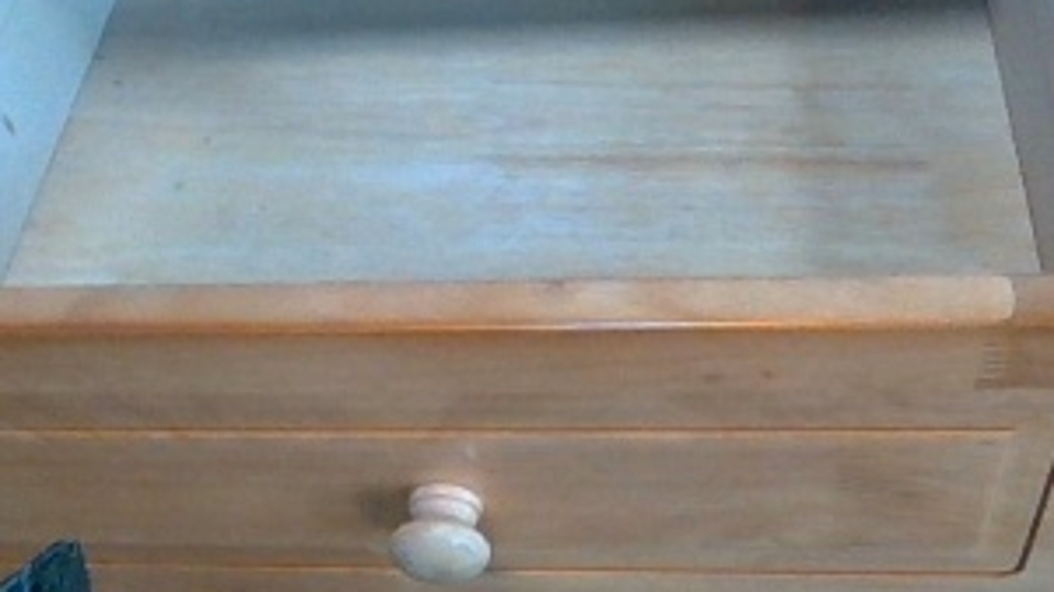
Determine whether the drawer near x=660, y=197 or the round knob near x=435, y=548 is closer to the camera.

The round knob.

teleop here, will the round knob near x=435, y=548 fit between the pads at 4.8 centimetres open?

Yes.

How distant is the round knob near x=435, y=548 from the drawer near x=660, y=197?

Approx. 167 millimetres.

